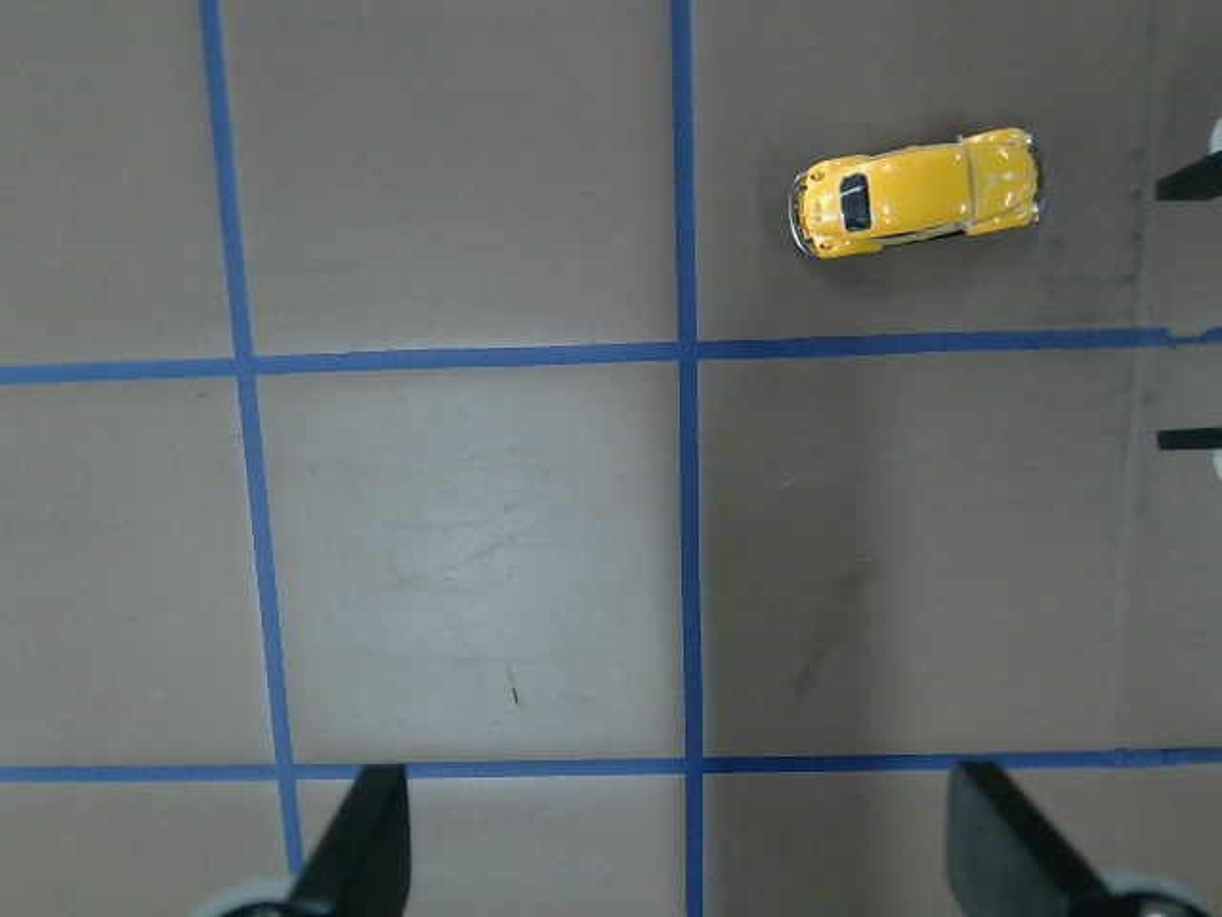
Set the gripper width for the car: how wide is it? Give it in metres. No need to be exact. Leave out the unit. 0.04
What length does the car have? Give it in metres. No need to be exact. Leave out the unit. 0.12
